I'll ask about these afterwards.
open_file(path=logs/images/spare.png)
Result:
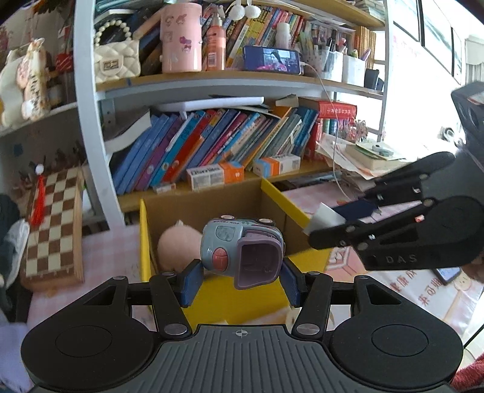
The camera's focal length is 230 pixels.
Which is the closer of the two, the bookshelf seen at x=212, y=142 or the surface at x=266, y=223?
Out of the bookshelf seen at x=212, y=142 and the surface at x=266, y=223, closest to the camera is the surface at x=266, y=223.

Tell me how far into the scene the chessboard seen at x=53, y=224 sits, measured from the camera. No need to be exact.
In camera coordinates, the chessboard seen at x=53, y=224 has a depth of 33 cm.

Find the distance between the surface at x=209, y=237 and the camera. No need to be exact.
In this image, the depth of the surface at x=209, y=237 is roughly 14 cm.

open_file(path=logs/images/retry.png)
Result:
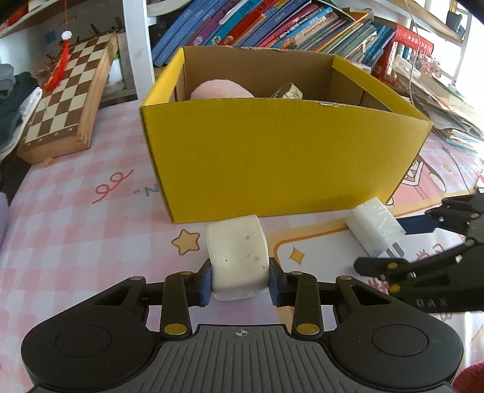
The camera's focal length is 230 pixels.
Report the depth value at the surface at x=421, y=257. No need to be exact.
The estimated depth of the surface at x=421, y=257 from the camera is 18 cm.

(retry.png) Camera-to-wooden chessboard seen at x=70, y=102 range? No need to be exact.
The camera sees the wooden chessboard seen at x=70, y=102 at a depth of 25 cm.

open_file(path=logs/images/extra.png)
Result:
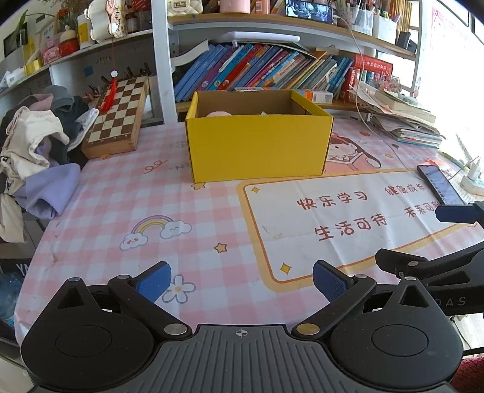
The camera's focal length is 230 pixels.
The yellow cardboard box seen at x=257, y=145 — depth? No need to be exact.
Measured from the camera, the yellow cardboard box seen at x=257, y=145 is 36 cm away.

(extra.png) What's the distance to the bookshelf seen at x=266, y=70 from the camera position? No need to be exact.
From the lens, the bookshelf seen at x=266, y=70 is about 63 cm away.

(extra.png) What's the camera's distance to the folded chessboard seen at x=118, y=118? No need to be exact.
Relative to the camera, the folded chessboard seen at x=118, y=118 sits at a depth of 48 cm.

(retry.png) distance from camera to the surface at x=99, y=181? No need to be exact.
From where the picture was taken, the surface at x=99, y=181 is about 23 cm away.

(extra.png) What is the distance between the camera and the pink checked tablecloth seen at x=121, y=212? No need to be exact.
The pink checked tablecloth seen at x=121, y=212 is at a depth of 33 cm.

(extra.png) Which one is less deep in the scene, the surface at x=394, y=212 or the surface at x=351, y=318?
Of the surface at x=351, y=318 and the surface at x=394, y=212, the one nearer the lens is the surface at x=351, y=318.

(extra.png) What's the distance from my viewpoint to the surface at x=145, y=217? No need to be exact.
Measured from the camera, the surface at x=145, y=217 is 32 cm away.

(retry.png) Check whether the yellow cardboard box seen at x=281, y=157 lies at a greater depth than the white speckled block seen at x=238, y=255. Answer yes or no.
yes

